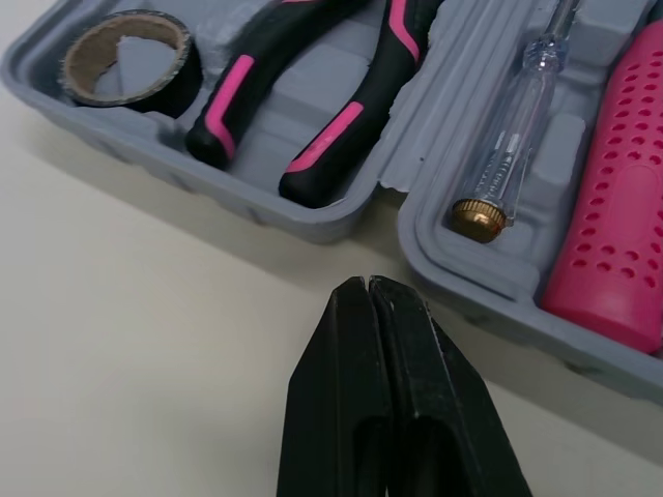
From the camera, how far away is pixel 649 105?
108 millimetres

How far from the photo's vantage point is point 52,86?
126mm

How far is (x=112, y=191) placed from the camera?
12.6 cm

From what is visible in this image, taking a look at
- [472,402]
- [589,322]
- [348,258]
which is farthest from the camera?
[348,258]

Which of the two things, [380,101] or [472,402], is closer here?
[472,402]

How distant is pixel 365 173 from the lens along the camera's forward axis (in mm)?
103

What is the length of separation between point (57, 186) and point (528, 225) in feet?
0.463

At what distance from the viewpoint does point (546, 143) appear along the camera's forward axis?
113mm

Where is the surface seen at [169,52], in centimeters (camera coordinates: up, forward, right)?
(6.5, 13.3, -5.4)

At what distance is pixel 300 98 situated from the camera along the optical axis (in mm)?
125

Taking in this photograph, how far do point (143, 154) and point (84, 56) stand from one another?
48 mm

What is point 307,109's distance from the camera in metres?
0.123

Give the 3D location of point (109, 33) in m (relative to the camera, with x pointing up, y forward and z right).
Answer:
(0.072, 0.133, -0.074)

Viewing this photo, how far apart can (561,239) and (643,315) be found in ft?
0.091

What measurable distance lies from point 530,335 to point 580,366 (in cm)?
1.4

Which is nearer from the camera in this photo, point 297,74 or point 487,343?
point 487,343

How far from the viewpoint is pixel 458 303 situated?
3.77 inches

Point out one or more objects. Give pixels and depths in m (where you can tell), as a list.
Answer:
- pink perforated handle (616,207): 0.098 m
- dark tape roll (125,62): 0.131 m
- black-and-pink pliers (347,143): 0.112 m
- clear-bodied test screwdriver (518,115)
